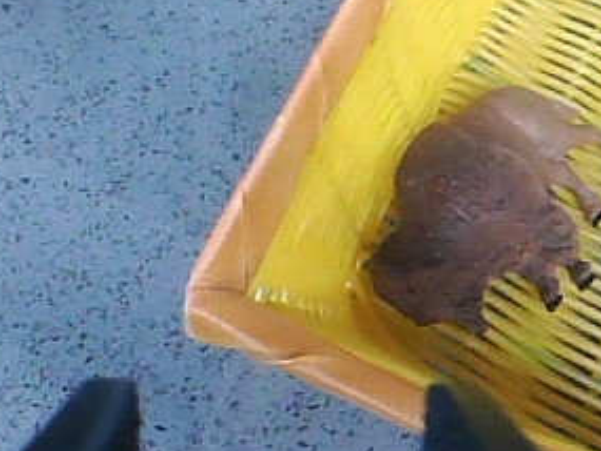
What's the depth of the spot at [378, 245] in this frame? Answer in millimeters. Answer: 296 millimeters
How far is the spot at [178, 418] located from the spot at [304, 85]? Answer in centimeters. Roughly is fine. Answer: 11 centimeters
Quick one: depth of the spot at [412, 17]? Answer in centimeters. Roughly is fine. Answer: 30 centimeters
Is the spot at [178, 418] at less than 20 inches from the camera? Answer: yes
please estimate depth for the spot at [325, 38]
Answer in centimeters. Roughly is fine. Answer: 27 centimeters
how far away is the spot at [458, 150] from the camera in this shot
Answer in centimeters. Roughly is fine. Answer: 30 centimeters
